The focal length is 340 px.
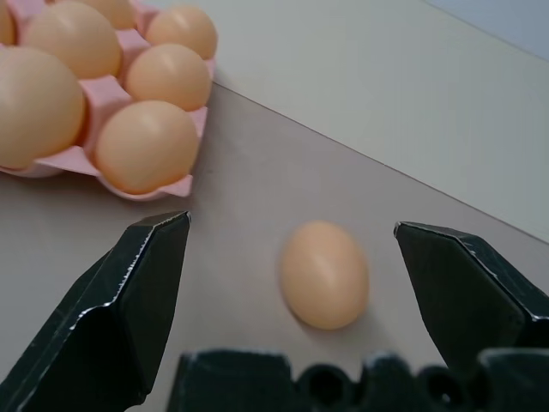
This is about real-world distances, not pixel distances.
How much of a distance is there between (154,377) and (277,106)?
20.3cm

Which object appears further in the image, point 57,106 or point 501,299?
point 57,106

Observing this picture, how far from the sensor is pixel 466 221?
9.03 inches

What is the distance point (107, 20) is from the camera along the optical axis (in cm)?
17.9

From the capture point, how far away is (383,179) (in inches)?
9.06

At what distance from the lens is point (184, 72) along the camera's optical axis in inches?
6.66

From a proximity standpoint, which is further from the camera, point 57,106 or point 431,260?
point 57,106

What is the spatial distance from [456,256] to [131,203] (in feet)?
0.47

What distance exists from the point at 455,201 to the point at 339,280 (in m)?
0.15

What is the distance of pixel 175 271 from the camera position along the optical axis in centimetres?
8.5

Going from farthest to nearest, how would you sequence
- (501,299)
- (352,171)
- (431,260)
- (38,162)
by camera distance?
(352,171)
(38,162)
(431,260)
(501,299)

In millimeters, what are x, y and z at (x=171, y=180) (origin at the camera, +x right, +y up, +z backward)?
(-43, 11, -149)

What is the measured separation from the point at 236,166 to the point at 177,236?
0.11 m

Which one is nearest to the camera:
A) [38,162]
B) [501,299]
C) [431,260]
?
[501,299]

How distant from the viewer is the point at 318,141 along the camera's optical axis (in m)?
0.23

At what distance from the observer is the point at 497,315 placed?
2.43 inches

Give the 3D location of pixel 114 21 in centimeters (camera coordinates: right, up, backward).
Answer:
(-8.6, 10.2, -18.6)

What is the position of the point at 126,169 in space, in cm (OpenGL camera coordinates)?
(-5.9, 1.5, -13.9)

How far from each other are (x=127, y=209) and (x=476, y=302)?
0.15 m

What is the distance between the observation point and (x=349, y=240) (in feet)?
0.51

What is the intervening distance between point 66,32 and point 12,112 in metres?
0.06

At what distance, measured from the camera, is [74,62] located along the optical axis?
6.11 inches

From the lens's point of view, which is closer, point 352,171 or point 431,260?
point 431,260
